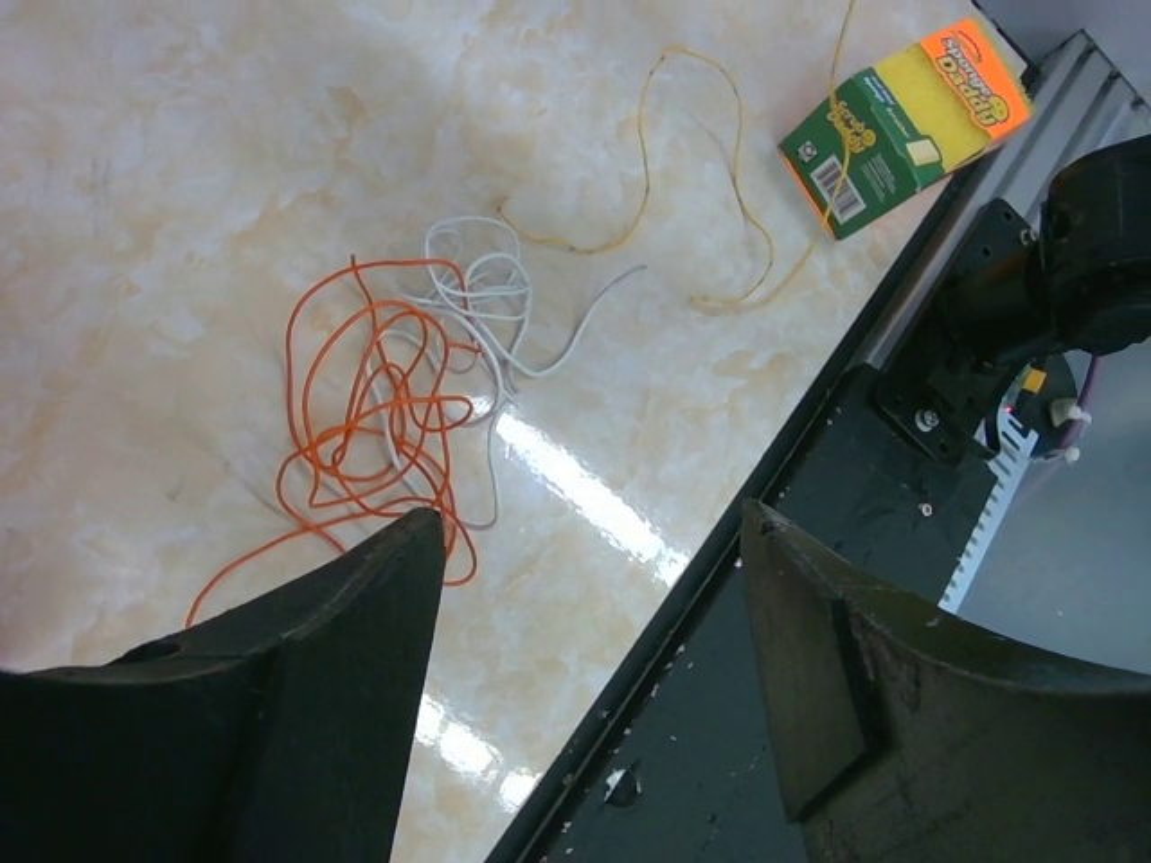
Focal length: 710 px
The physical width of the box comes out to 6.9 cm.
Along its longest axis, the box measures 13.4 cm.
The box appears at a camera distance of 38.1 cm.
